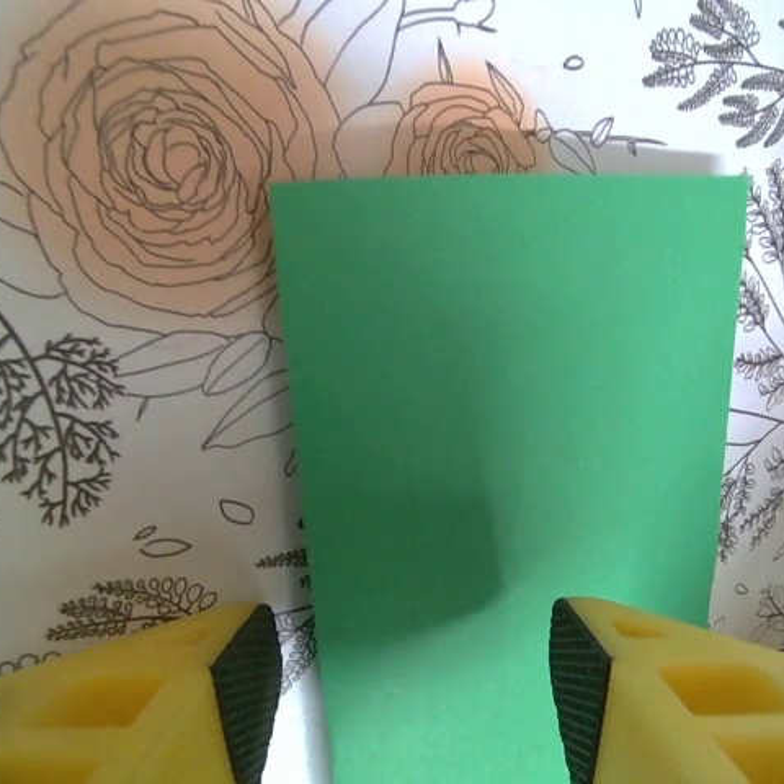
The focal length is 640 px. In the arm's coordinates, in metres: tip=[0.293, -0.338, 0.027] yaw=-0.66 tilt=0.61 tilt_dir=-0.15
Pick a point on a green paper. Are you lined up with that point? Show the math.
Green paper: at (508, 342)
Going straight down, the gripper lands at: (386, 604)
Offset right in the picture ≈ 0.022 m
Offset up in the picture ≈ 0.041 m
Picture right, in the arm's axes = (cos(yaw), sin(yaw)) = (cos(-0.66), sin(-0.66)) = (0.790, -0.613)
Picture up, in the arm's axes = (-sin(yaw), cos(yaw)) = (0.613, 0.790)
Move = offset right · picture right + offset up · picture up = 0.022 · (0.790, -0.613) + 0.041 · (0.613, 0.790) = (0.043, 0.019) m
New position = tip + move = (0.293, -0.338) + (0.043, 0.019) = (0.336, -0.319) m
Length of the move = √(0.043² + 0.019²) = 0.047 m
Lined up (within 0.02 m)? 0.047 ≥ 0.02, so no
